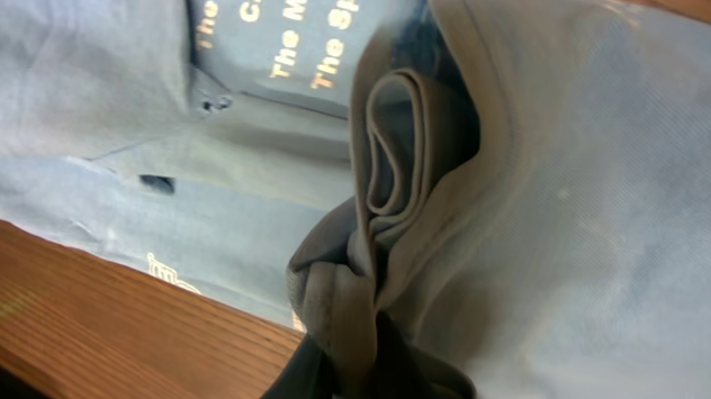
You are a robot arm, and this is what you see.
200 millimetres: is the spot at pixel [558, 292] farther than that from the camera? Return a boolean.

false

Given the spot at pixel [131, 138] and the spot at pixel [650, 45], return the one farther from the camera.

spot at pixel [131, 138]

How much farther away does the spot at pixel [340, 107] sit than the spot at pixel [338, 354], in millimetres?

73

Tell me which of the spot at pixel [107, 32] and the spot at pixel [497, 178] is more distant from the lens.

spot at pixel [107, 32]

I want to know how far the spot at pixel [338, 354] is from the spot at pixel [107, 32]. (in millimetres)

179

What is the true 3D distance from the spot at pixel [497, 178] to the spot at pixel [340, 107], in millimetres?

67

